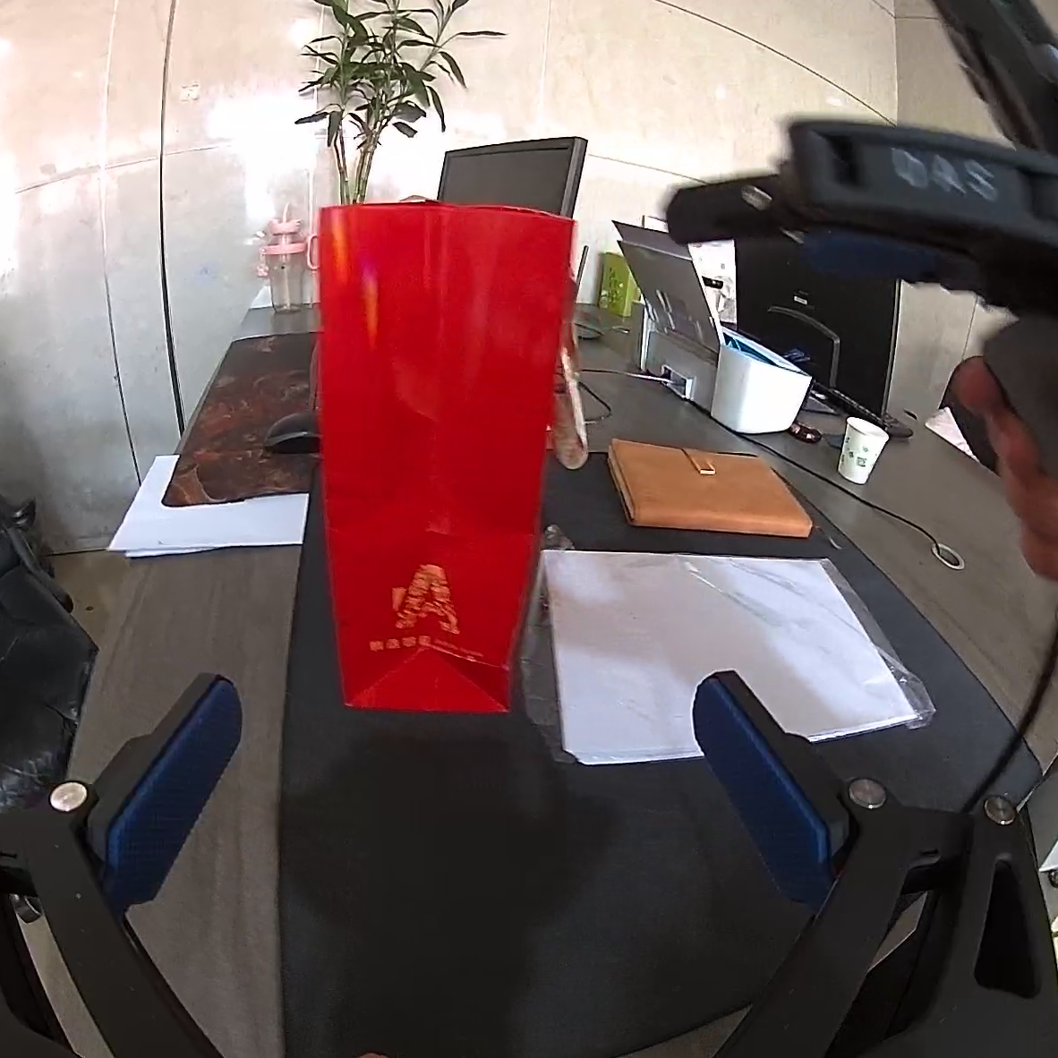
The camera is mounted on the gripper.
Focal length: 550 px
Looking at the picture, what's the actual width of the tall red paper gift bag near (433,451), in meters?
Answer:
0.100 meters or so.
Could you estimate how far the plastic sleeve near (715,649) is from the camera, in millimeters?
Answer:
383 millimeters.
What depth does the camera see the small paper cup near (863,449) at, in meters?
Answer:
0.663 meters from the camera.
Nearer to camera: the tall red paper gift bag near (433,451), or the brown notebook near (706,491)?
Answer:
The tall red paper gift bag is closest.
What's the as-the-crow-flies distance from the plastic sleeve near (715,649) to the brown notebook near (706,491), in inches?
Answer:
Estimated: 8.7 inches.
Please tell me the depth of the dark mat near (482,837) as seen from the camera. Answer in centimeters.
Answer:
I'd say 26.3 centimeters.
